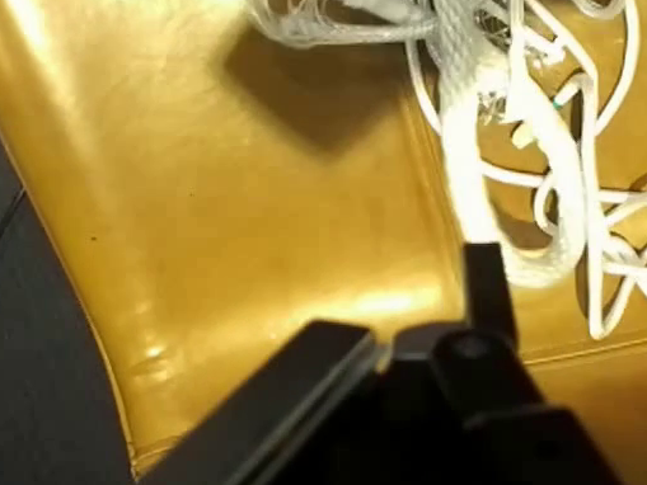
the point at [78, 53] or the point at [1, 461] in front: the point at [78, 53]
farther item, the point at [15, 325] vs the adjoining chair at [121, 132]: the point at [15, 325]
larger camera distance the point at [229, 100] or the point at [13, 265]: the point at [13, 265]
the point at [591, 351] depth from viewpoint: 52.3 cm
the point at [205, 175] camera range: 51.3 cm
the point at [13, 265] → the adjoining chair at [121, 132] length: 90.2 cm
the point at [205, 175] ↔ the point at [229, 100] distance: 4.4 cm
